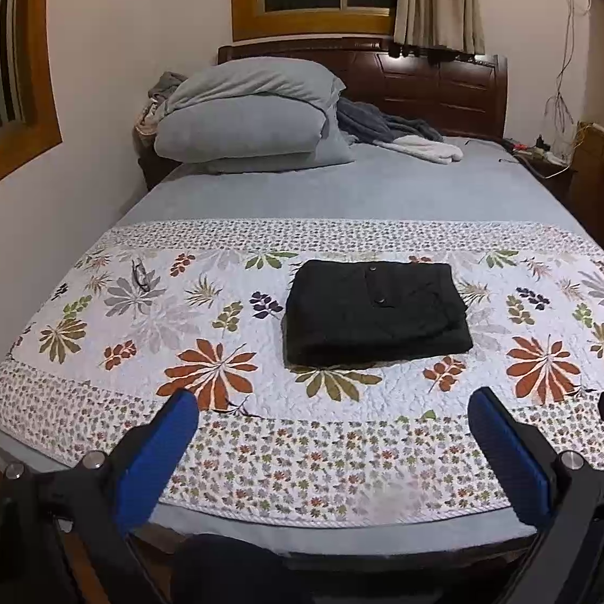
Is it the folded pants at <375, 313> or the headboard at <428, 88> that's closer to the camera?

the folded pants

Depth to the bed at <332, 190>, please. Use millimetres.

1112 millimetres

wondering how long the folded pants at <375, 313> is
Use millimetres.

328 millimetres

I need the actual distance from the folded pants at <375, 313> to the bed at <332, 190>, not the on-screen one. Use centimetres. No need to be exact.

69 centimetres

